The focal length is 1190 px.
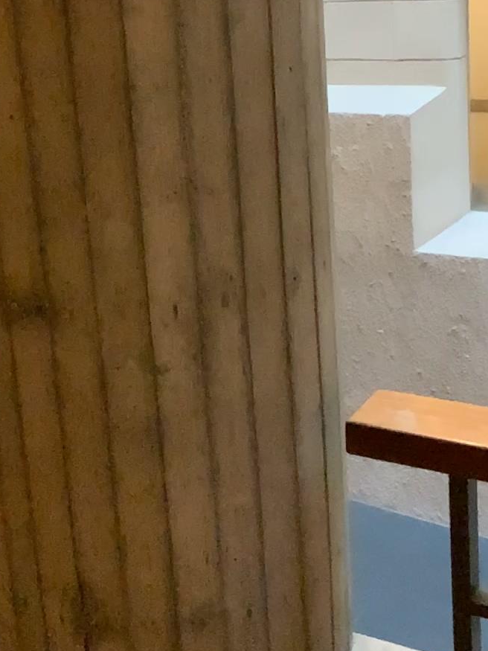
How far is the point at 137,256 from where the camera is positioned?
1.41 meters

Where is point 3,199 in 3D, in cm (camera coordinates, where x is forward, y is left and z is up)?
(142, 29, 15)

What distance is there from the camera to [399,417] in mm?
1547

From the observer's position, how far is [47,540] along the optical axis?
159 centimetres

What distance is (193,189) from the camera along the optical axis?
141cm

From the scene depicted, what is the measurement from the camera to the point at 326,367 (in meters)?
1.59

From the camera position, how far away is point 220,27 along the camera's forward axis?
1.36 meters

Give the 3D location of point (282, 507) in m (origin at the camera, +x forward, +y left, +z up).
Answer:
(1.61, -0.05, -0.24)

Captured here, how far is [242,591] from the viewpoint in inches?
63.4

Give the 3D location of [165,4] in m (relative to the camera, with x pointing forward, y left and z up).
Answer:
(1.32, 0.09, 0.36)

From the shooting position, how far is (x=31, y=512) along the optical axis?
1.59 metres

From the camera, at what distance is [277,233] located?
1.49m
